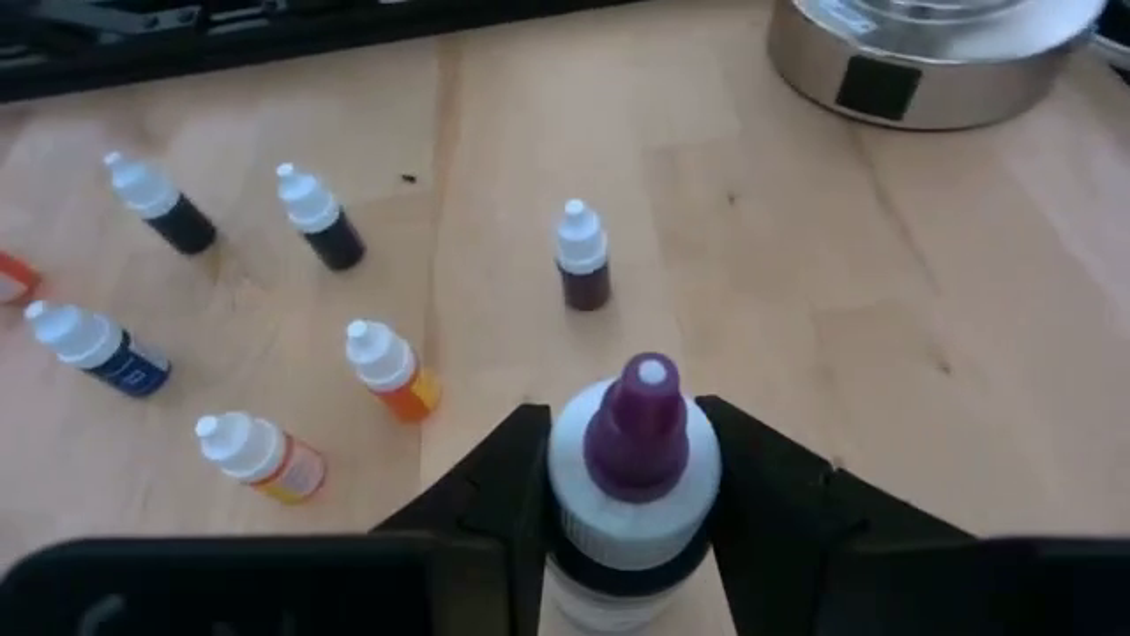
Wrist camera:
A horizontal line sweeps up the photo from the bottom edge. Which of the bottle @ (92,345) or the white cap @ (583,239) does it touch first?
the bottle
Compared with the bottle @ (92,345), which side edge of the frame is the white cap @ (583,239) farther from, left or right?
left
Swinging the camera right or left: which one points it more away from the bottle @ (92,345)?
right
